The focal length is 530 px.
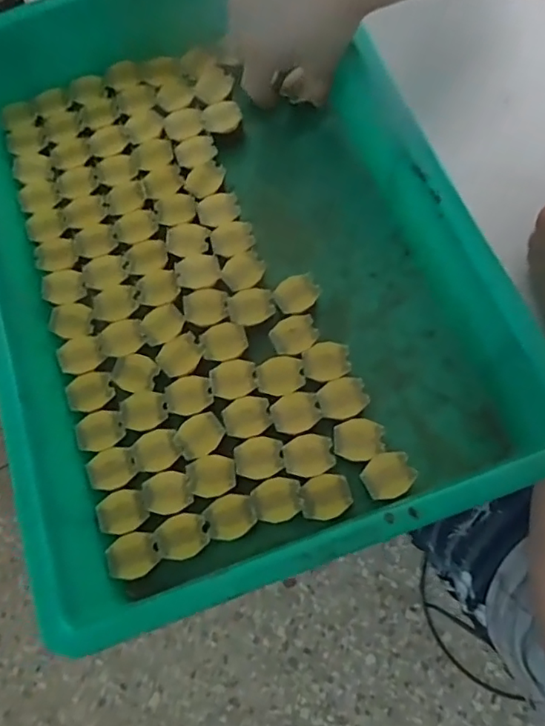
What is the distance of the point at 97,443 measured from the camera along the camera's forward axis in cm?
33.8

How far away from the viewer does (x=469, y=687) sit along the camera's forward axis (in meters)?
0.916

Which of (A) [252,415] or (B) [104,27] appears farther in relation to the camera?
(B) [104,27]

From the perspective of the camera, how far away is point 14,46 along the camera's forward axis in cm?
41.2

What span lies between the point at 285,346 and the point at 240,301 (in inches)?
1.79

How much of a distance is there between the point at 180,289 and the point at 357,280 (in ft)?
0.409

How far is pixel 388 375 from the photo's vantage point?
34.7 cm

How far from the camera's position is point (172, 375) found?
0.350 meters

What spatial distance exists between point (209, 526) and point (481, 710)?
88.9 centimetres

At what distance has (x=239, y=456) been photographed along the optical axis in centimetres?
32.5

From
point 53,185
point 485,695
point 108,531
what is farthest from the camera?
point 485,695

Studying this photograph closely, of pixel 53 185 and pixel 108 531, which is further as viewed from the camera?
pixel 53 185

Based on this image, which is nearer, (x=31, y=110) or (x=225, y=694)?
(x=31, y=110)

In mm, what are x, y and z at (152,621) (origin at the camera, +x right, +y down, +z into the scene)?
(-56, 122, 242)

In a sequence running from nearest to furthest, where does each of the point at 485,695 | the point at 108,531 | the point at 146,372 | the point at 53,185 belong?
1. the point at 108,531
2. the point at 146,372
3. the point at 53,185
4. the point at 485,695

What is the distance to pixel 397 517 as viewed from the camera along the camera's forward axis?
0.247 m

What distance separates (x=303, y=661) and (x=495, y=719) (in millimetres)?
352

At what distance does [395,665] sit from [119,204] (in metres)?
0.928

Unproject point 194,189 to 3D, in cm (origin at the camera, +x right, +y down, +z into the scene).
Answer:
(-5.8, -12.8, 40.0)

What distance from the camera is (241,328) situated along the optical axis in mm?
356

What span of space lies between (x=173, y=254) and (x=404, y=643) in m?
0.887

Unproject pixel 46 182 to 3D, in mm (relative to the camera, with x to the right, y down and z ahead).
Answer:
(-173, -137, 415)

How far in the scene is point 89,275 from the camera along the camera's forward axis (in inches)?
15.08
